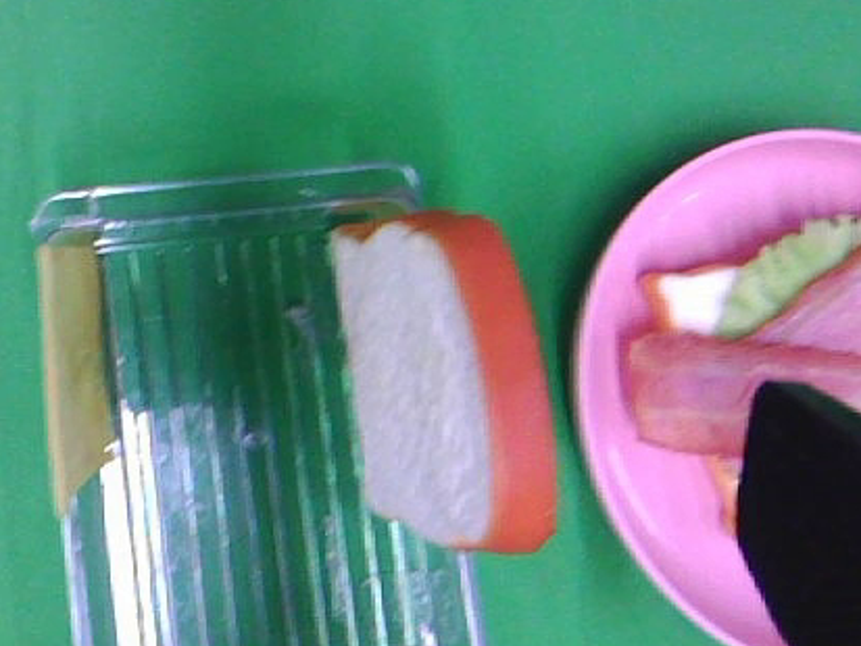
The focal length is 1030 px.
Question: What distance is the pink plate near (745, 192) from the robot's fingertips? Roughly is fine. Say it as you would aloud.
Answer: three hundred forty-seven millimetres

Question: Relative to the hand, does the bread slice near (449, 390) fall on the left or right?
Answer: right

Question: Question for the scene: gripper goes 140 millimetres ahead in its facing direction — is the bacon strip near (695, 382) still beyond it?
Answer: yes

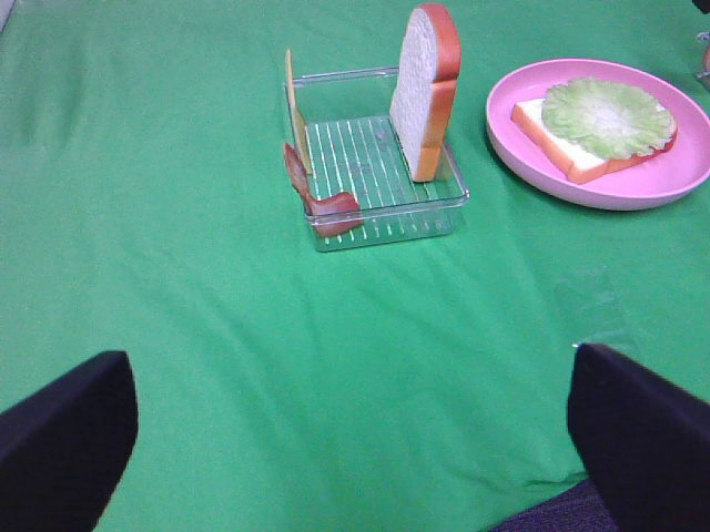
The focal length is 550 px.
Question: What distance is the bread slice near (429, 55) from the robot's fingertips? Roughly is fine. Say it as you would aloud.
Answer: three hundred seventy-five millimetres

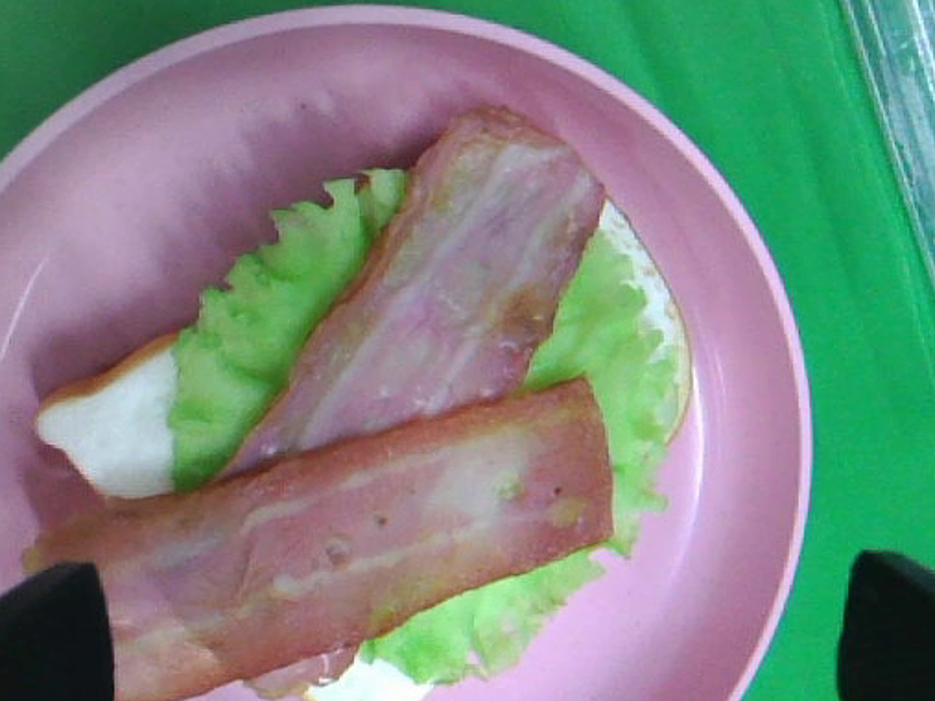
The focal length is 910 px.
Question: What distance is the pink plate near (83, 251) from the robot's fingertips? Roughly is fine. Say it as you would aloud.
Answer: one hundred twenty-five millimetres

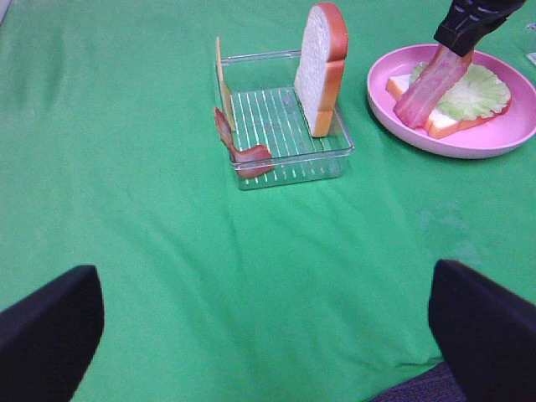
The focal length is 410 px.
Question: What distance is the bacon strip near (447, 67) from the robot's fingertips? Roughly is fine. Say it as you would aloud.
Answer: four hundred thirty-five millimetres

